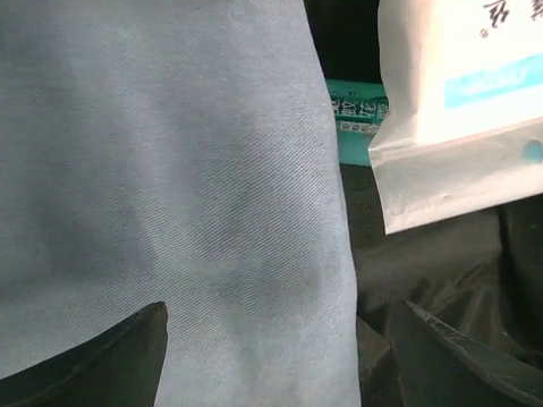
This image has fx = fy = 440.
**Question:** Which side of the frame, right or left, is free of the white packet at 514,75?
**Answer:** left

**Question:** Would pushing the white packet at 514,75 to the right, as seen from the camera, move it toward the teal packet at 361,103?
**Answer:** no

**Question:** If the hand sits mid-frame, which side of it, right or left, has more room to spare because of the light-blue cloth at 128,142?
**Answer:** right

